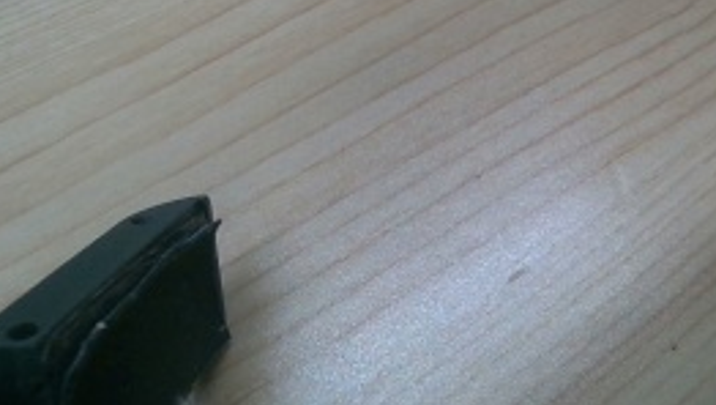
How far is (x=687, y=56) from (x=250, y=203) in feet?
0.31

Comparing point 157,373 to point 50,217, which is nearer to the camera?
point 157,373

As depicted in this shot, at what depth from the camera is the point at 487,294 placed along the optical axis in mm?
101

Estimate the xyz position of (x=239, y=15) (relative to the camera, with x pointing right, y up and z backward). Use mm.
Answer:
(-25, 41, -132)

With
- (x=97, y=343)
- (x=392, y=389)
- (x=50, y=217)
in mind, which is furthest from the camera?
(x=50, y=217)

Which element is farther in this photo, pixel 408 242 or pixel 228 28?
pixel 228 28

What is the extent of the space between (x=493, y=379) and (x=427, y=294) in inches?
0.70

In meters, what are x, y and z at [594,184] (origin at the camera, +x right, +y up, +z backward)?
(0.044, 0.003, -0.106)

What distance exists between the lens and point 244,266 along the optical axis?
0.355 feet

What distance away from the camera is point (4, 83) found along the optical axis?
131 mm

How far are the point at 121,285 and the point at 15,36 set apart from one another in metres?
0.10

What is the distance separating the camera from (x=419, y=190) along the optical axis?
0.361 ft

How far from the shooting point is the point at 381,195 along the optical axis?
0.11 meters

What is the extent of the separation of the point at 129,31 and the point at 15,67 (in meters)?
0.02

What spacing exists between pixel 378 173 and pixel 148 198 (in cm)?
4.3

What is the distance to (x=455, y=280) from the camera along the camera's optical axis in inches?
4.03

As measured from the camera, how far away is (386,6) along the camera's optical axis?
129mm

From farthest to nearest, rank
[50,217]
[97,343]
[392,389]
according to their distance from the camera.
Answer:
[50,217]
[392,389]
[97,343]

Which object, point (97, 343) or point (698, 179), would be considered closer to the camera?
point (97, 343)

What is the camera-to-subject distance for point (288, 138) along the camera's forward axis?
0.12 metres

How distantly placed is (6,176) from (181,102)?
0.04 metres

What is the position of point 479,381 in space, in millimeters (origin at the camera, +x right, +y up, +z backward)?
(20, -29, -95)

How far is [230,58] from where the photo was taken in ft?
0.42
